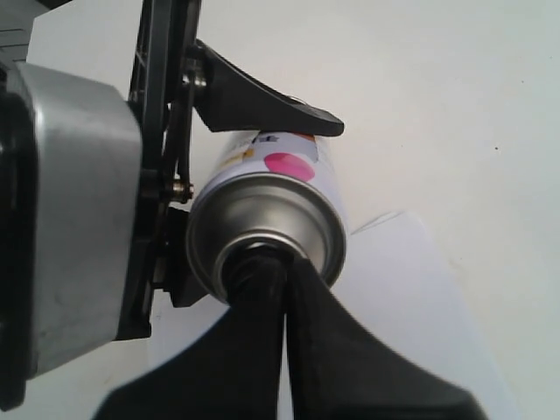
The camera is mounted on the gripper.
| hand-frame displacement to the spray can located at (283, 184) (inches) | 0.0 to the left; 1.1 up; 1.2 forward |
